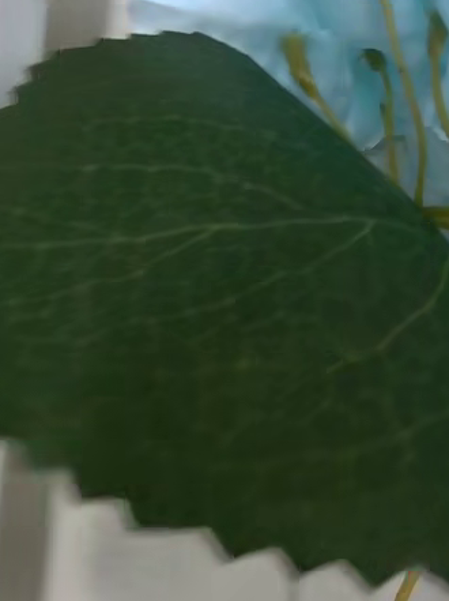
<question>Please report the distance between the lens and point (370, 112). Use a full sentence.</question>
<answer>The distance from the camera to point (370, 112) is 5.8 in.</answer>
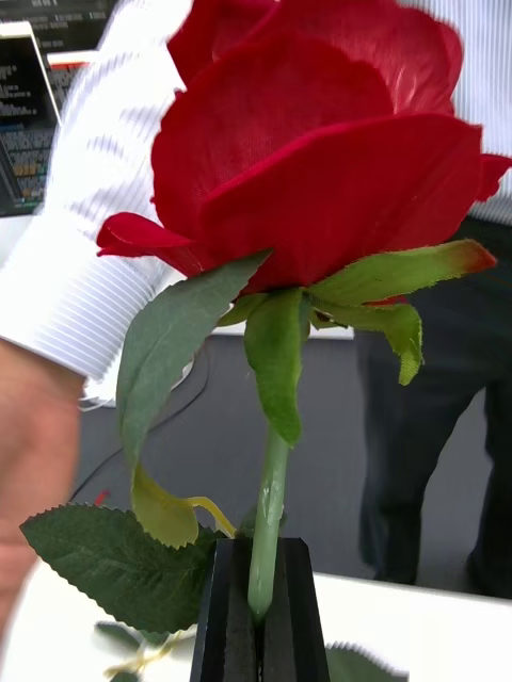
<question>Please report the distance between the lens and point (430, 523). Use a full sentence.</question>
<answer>The distance from the camera to point (430, 523) is 47.6 in.</answer>
